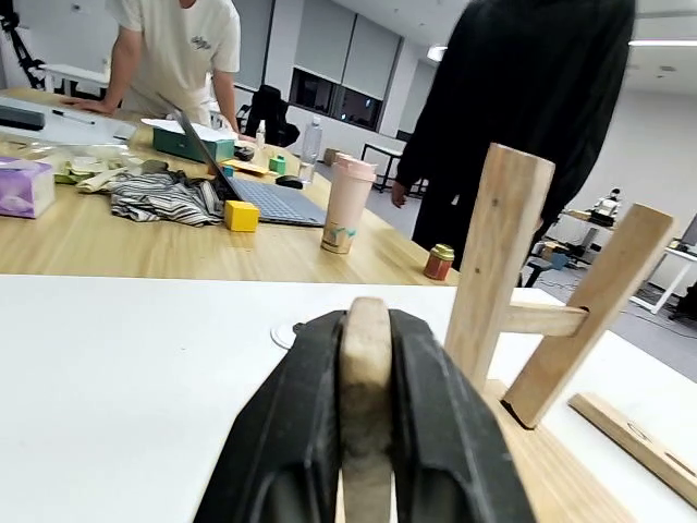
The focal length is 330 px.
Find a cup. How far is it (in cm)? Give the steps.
Location: (346, 202)
Edge pixels: (327, 251), (357, 159)
Size in pixels = sqrt((357 - 327)^2 + (251 - 159)^2) = 97 px
Physical size ≈ 18.3 cm
Distance from the camera = focal length * physical size / size in pixels = 330 * 18.3 / 97 = 62.3 cm
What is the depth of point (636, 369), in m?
0.554
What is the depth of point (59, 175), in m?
0.589
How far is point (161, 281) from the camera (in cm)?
39.3
